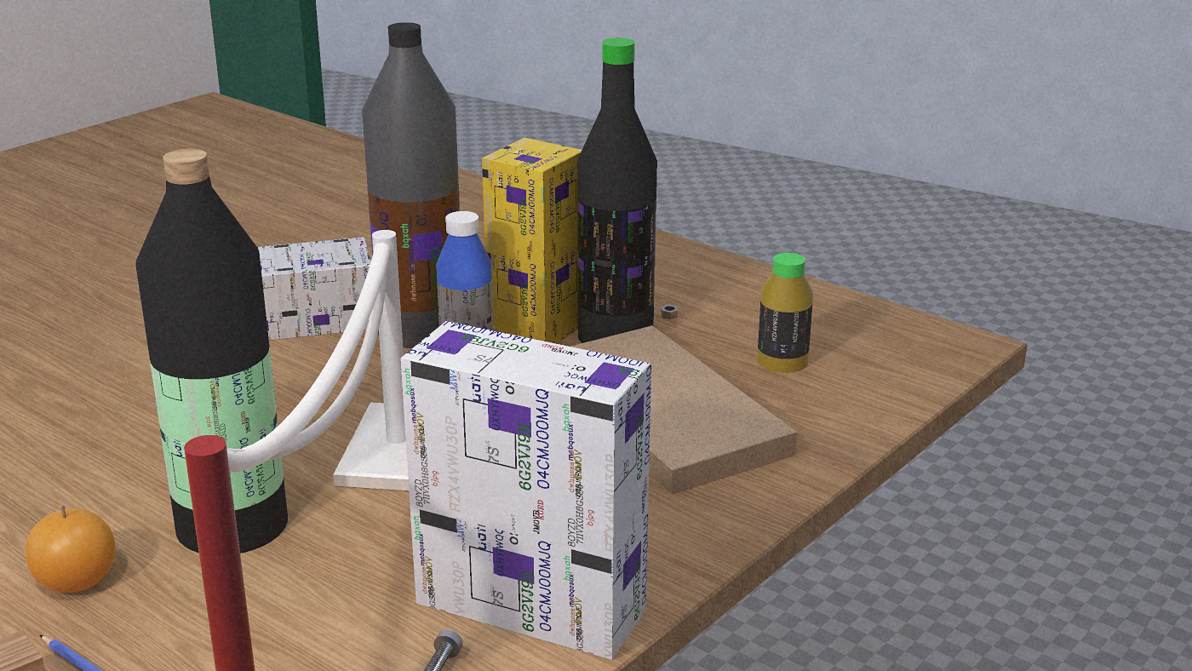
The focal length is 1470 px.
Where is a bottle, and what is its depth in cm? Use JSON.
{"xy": [465, 274], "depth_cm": 135.6}
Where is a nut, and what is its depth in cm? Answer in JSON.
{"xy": [669, 312], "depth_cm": 151.5}
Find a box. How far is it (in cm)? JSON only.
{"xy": [532, 238], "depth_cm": 140.6}
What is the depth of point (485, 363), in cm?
98.8
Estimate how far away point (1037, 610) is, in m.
2.382
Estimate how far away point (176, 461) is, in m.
1.113
